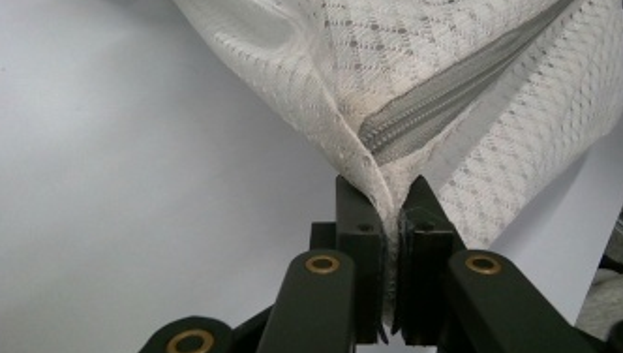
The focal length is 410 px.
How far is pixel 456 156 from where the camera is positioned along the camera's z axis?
15.9 centimetres

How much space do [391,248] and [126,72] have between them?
0.19 metres

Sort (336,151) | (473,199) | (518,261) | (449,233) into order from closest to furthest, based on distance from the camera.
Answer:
(449,233), (336,151), (473,199), (518,261)

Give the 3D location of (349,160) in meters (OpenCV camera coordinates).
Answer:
(0.010, -0.004, 0.105)

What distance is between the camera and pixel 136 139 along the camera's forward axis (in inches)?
8.21

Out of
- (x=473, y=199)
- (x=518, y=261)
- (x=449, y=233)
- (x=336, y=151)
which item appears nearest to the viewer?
(x=449, y=233)

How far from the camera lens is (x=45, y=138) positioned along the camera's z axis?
0.650ft

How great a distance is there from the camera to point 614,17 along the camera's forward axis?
0.19m

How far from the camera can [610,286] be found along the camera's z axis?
0.814ft

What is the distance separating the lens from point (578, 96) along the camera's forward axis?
184mm

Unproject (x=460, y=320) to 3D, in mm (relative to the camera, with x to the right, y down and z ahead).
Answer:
(25, 24, 66)

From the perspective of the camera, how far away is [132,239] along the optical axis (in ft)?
0.60

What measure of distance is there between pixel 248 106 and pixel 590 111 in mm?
176

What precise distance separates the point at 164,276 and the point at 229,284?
28mm

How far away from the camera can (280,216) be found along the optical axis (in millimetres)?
206

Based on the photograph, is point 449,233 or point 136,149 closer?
point 449,233

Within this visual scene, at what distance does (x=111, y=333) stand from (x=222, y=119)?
11.7cm

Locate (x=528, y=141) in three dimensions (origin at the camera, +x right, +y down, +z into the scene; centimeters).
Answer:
(9.3, -1.5, 16.9)

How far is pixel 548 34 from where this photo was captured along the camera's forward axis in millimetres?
180

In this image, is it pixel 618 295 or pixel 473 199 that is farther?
pixel 618 295

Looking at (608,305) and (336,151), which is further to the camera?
(608,305)

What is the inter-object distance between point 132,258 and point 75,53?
0.12 metres

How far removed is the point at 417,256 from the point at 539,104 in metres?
0.13
